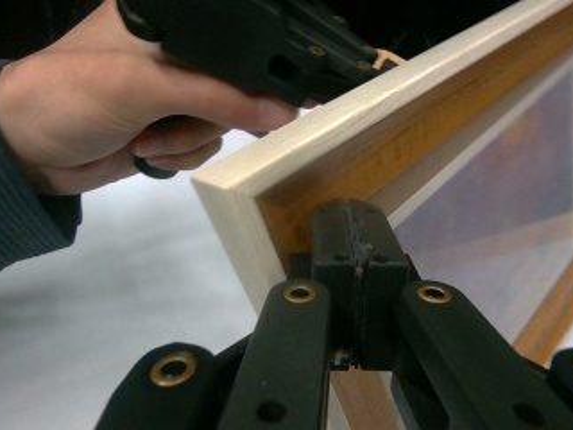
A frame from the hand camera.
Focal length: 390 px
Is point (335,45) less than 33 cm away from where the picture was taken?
Yep.
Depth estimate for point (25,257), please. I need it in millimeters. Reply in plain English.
The estimated depth of point (25,257) from the camera is 196 mm.
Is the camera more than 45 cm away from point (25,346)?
Nope.
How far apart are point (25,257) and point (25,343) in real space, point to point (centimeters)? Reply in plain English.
Taking depth into account, point (25,257) and point (25,343) are 11.1 cm apart.
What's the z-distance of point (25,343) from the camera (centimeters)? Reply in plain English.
In this image, the depth of point (25,343) is roughly 27.1 cm.
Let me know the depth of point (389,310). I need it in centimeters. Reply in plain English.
Along the camera's viewing axis, point (389,310) is 7.5 cm out.
